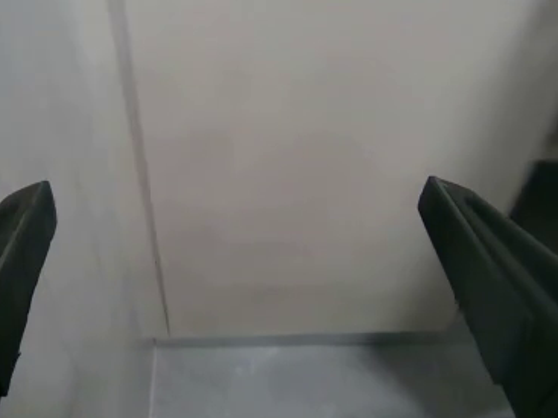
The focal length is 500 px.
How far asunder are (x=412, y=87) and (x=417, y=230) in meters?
0.20

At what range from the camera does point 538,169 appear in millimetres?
550

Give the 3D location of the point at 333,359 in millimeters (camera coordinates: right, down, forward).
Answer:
(85, 242, 816)

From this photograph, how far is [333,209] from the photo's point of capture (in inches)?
22.10

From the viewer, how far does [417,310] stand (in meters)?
0.72

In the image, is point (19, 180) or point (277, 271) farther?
point (277, 271)

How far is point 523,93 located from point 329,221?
220mm

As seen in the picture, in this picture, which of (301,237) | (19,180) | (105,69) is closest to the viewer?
(19,180)

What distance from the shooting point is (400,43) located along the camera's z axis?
43.5 cm

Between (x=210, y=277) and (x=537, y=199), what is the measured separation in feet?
1.24

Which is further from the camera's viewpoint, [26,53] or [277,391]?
[277,391]

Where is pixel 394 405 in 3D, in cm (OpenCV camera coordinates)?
(17.3, 30.0, 78.7)

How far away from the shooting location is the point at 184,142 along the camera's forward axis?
0.48m

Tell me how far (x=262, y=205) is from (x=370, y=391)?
41.1cm

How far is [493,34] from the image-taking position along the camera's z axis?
0.44 meters

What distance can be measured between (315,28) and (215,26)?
0.268 feet

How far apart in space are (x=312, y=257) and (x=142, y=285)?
0.711 feet

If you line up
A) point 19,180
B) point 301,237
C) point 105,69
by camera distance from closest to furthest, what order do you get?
point 19,180 → point 105,69 → point 301,237

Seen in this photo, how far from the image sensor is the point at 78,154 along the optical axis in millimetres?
356

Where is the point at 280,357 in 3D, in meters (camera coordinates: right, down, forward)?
(0.000, 0.240, 0.806)

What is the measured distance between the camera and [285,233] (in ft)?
1.91

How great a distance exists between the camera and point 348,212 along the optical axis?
56.5cm

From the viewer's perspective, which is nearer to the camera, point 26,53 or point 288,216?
point 26,53
